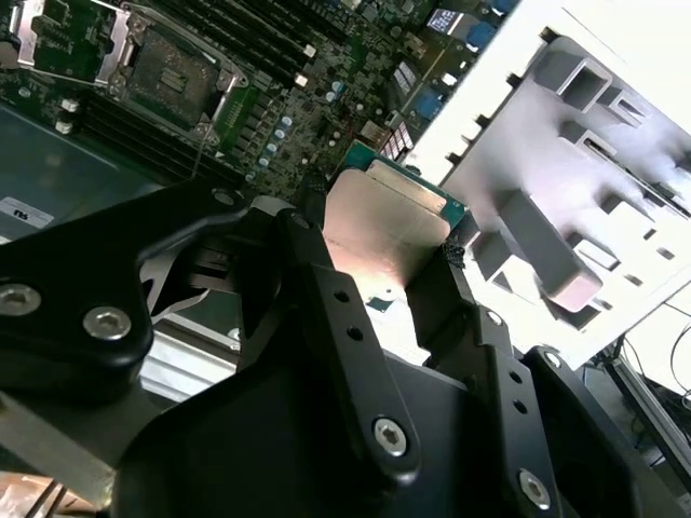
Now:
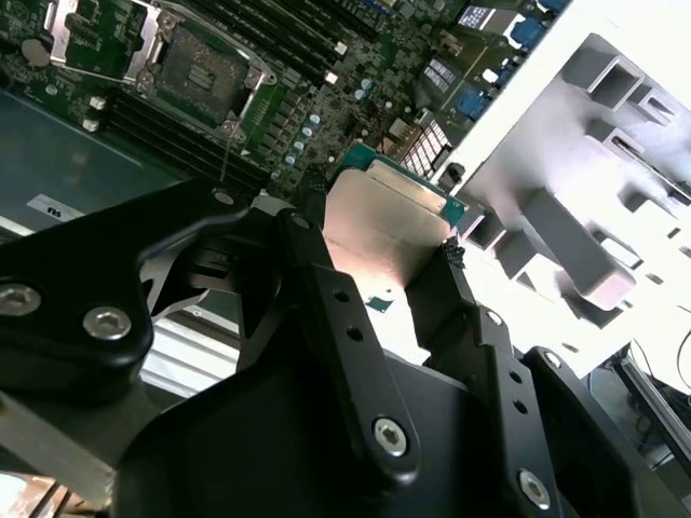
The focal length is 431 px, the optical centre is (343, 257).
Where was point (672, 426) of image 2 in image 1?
[664, 427]
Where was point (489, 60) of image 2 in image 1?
[446, 64]
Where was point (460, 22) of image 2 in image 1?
[429, 24]
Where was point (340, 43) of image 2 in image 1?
[309, 46]
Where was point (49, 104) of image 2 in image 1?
[22, 106]
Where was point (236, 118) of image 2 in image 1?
[209, 120]
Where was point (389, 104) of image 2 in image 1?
[360, 106]
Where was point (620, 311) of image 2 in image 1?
[597, 312]
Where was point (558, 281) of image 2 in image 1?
[536, 282]
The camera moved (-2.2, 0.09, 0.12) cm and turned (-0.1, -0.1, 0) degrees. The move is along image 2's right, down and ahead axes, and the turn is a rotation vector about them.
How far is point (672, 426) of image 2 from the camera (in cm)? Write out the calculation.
In image 1: (664, 427)
Lens distortion: small
With the camera's turn undone = (664, 427) rotated by (0.1, 0.1, 0) degrees = (665, 426)
Disparity in x = 665 - 672 = -7 px, too small to triangulate
Depth by eye ≈ 115.6 cm
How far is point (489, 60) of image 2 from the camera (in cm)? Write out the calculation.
In image 1: (446, 64)
Lens distortion: small
With the camera's turn undone = (446, 64) rotated by (0.1, 0.1, 0) degrees = (447, 63)
Disparity in x = 447 - 489 = -42 px
Pixels from centre = 447 - 343 = 104 px
Depth = (focal length · move right - pixels from centre · move ahead) / disparity = (431 · (-2.2) - 104 · 0.12) / (-42) = (-948.2 - 12.48) / (-42) = -960.68 / (-42) = 22.9 cm
